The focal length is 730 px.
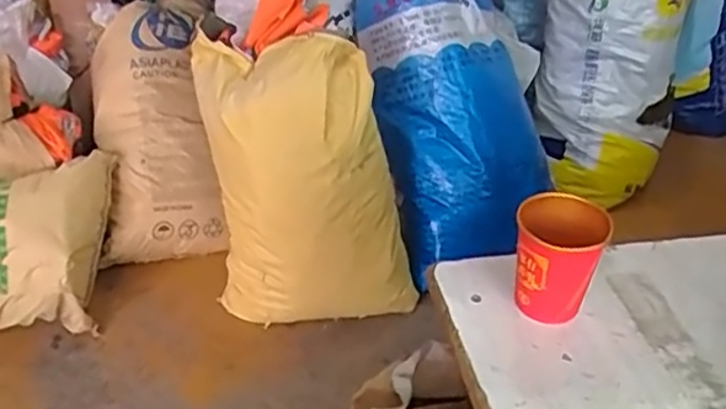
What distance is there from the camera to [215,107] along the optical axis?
4.754 ft

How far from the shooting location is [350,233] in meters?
1.48

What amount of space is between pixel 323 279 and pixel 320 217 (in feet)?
0.41

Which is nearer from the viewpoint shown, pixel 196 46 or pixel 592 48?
pixel 196 46

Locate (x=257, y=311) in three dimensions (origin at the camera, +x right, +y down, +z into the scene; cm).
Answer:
(-22.7, 23.0, 157.8)

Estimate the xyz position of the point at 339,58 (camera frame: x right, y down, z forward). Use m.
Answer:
(-0.047, -0.285, 1.428)

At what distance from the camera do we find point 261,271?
4.932 ft

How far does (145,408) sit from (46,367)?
22.7 cm

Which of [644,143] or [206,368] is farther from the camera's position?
[644,143]

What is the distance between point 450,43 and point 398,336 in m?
0.65

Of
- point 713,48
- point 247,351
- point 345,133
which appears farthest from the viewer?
point 713,48

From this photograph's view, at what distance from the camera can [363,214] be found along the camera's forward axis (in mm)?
1498

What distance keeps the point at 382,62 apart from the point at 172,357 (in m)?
0.79

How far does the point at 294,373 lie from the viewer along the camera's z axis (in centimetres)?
151.2

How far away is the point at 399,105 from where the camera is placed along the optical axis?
65.24 inches

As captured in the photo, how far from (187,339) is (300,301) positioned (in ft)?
0.96

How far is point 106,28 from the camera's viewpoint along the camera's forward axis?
1740 millimetres

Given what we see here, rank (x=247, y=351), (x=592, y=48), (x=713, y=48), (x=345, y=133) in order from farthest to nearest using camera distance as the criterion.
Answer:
(x=713, y=48)
(x=592, y=48)
(x=247, y=351)
(x=345, y=133)

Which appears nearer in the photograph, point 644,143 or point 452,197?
point 452,197

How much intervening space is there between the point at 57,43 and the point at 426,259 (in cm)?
101.4

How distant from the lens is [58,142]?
5.251 feet

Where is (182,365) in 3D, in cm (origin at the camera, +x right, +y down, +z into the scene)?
(-37.5, 33.4, 152.0)

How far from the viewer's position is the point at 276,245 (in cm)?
142.7
